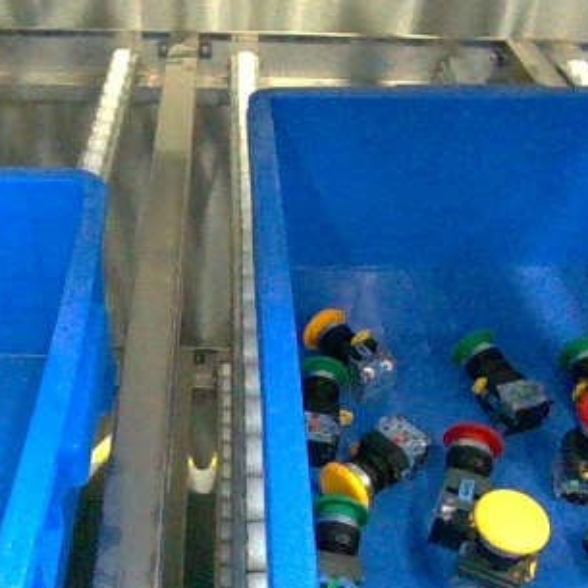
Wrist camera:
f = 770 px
Prompt: Is the breadth of the yellow button at (x=511, y=521) smaller than 8 cm? True or false?
Response: True

